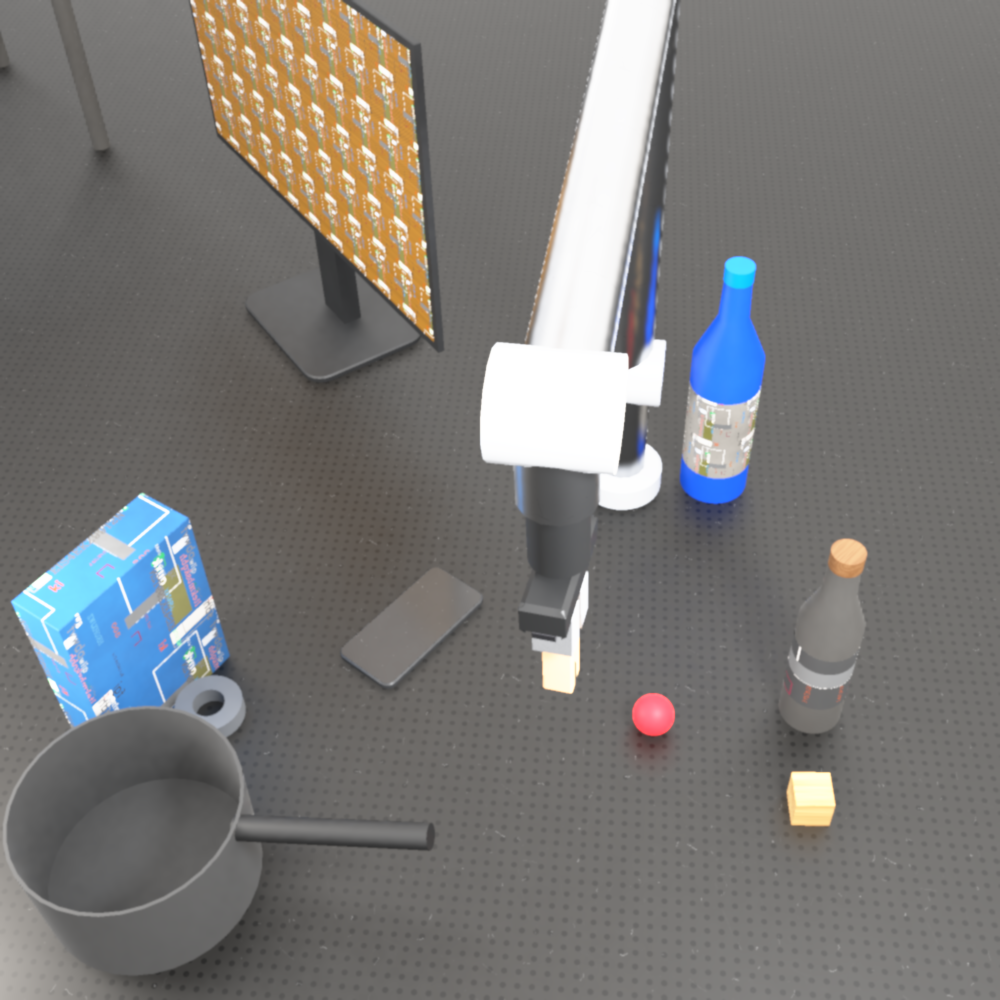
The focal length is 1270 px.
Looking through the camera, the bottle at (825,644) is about 4 ft away.
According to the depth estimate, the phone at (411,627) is 4 ft from the camera.
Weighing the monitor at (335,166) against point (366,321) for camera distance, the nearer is the monitor at (335,166).
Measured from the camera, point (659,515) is 5 ft away.
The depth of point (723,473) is 5 ft.
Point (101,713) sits 4 ft from the camera.
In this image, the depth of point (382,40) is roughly 4 ft.
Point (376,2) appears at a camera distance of 8 ft.
